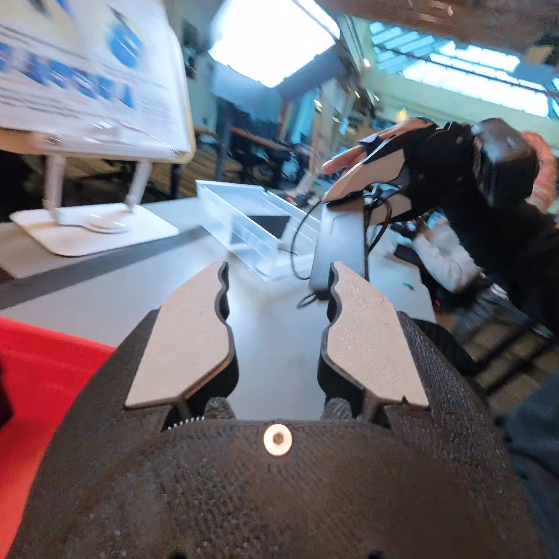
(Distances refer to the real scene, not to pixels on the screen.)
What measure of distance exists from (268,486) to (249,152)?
3944mm

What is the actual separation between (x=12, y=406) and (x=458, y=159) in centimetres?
46.2

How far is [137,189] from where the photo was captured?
49.7cm

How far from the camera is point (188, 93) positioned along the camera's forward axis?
4.958 m

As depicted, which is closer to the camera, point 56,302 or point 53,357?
point 53,357

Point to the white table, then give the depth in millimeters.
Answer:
(121, 296), 336 millimeters

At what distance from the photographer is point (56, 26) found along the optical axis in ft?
0.968

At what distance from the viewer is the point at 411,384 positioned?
65 mm

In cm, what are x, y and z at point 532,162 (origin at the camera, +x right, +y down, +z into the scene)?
(18.1, -8.3, 16.8)

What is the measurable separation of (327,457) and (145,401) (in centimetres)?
4.6

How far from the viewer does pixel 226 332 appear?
8.1cm

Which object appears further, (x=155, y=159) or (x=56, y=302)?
(x=155, y=159)

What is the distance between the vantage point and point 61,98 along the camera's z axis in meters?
0.308

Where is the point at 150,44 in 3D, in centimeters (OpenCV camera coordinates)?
(-21.9, -39.9, 39.8)

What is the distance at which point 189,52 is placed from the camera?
445.3 centimetres

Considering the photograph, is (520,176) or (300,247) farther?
(300,247)

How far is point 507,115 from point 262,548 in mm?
6457

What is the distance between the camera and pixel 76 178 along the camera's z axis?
6.726 ft
